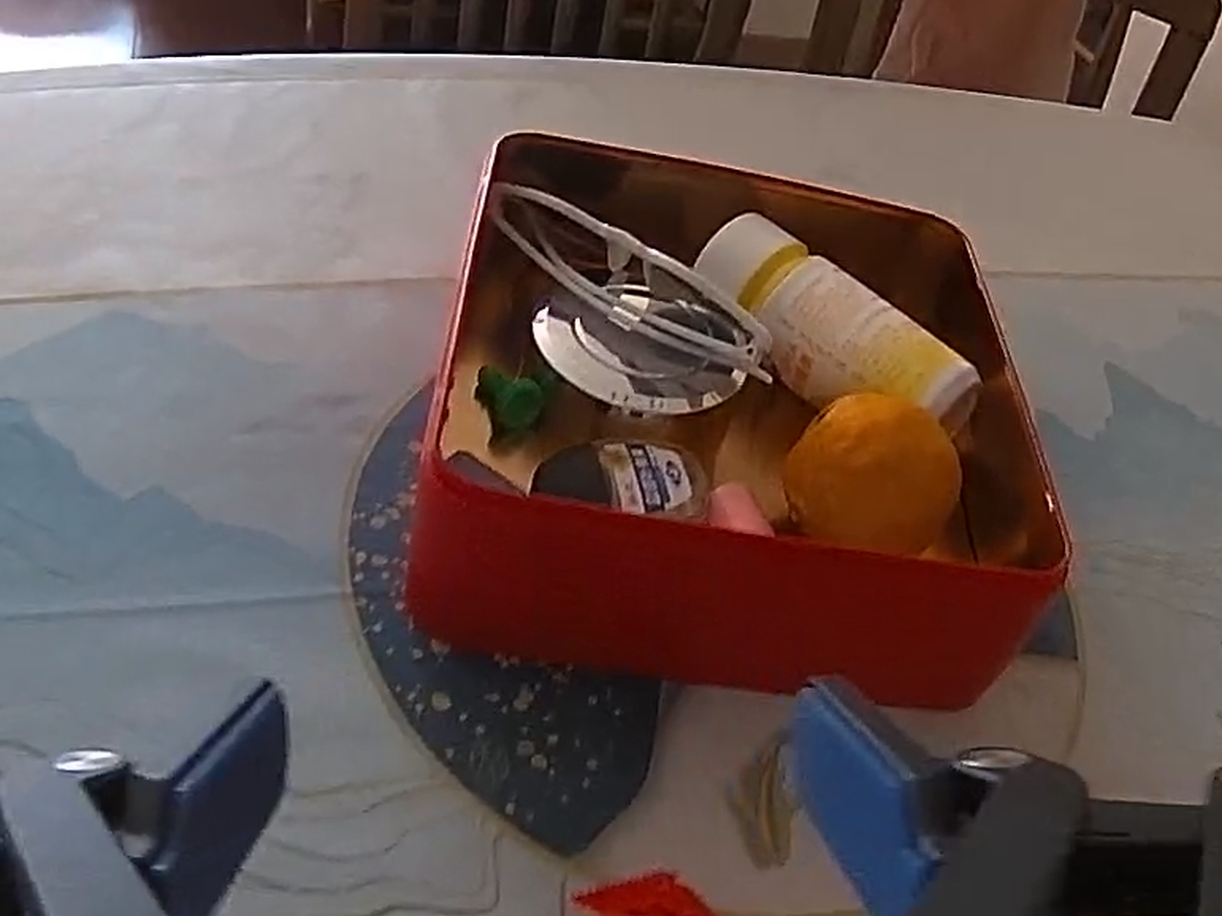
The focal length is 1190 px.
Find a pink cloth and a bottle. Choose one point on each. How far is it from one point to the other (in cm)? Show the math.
Pink cloth: pixel (991, 15), depth ≈ 102.9 cm
Bottle: pixel (840, 336), depth ≈ 38.7 cm
Difference in the image plane ≈ 48.2 cm
Depth difference = 102.9 − 38.7 = 64.2 cm
Straight-line distance = √(difference in the image plane² + depth difference²) = √(48.2² + 64.2²) = 80.3 cm
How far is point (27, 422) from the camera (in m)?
0.361
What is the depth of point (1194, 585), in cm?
39.8
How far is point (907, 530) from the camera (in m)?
0.336
